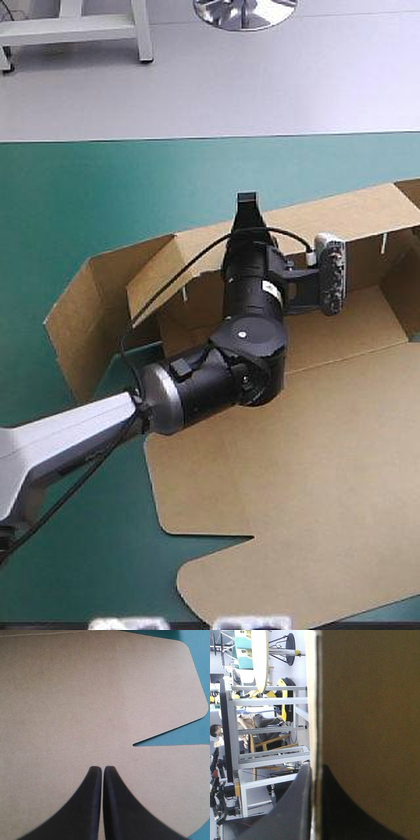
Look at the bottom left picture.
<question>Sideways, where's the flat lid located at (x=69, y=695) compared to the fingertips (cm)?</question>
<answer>That's 3.9 cm left.</answer>
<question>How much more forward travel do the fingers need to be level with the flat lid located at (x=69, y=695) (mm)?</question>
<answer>The flat lid located at (x=69, y=695) is 157 mm ahead.</answer>
